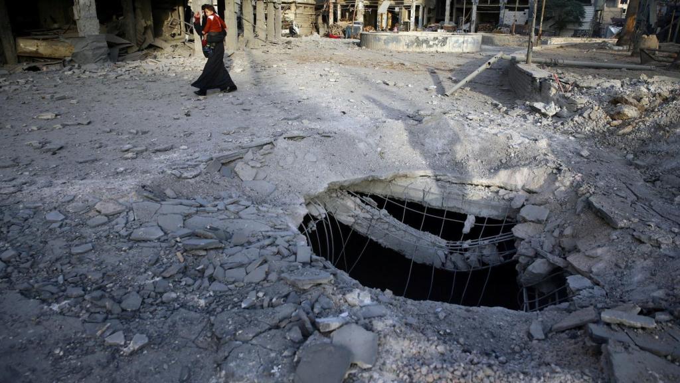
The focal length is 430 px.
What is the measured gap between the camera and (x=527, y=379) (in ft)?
7.97

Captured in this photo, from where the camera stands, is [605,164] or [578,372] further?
[605,164]

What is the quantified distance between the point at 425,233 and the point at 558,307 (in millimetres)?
2553

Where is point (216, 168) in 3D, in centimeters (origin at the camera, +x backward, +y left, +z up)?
(-471, 136, 25)

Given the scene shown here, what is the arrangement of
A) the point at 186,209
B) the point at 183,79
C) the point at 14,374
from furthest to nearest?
the point at 183,79 → the point at 186,209 → the point at 14,374

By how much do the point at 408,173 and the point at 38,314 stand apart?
13.6 ft

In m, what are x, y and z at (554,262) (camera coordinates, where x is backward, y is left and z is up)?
(-4.39, -2.20, -0.73)

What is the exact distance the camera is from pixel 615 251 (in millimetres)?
3941

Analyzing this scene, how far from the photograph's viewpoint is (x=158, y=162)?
189 inches

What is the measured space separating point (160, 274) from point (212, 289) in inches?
16.3

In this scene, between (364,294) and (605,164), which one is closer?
(364,294)

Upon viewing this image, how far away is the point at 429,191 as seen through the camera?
222 inches

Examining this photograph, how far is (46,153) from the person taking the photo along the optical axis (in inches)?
194

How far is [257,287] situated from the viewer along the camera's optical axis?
9.96 feet

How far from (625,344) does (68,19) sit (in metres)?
15.3

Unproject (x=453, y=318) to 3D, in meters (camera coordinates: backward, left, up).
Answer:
(-3.12, -0.83, -0.92)

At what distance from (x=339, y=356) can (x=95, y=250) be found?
2.07 meters

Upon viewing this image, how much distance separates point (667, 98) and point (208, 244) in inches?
251

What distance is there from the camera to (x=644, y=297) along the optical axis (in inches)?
126

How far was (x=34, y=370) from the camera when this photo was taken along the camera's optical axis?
2279mm

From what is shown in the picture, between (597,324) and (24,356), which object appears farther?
(597,324)

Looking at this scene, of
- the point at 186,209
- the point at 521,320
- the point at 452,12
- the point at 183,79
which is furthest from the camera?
the point at 452,12

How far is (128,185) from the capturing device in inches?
163
